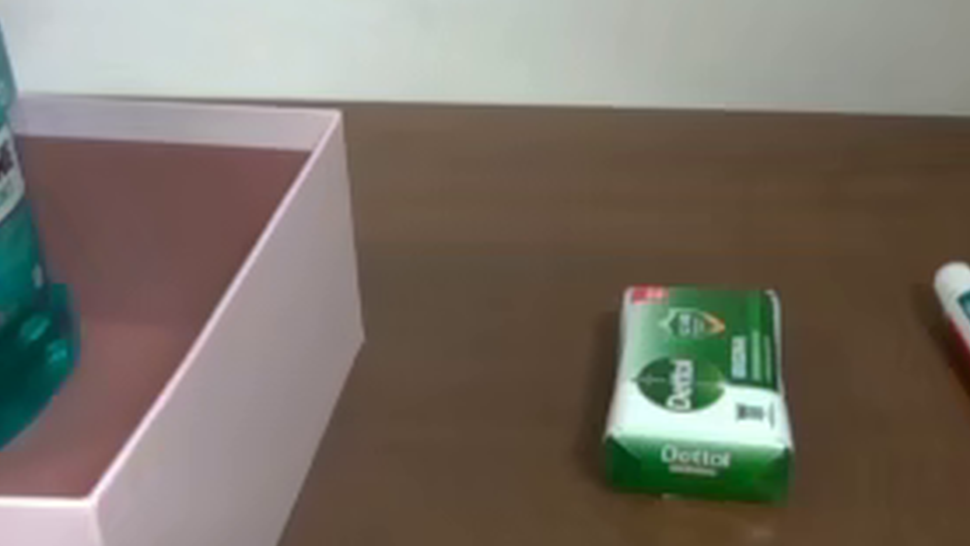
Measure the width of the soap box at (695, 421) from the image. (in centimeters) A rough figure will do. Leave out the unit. 5
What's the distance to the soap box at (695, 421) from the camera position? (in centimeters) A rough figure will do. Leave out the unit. 35
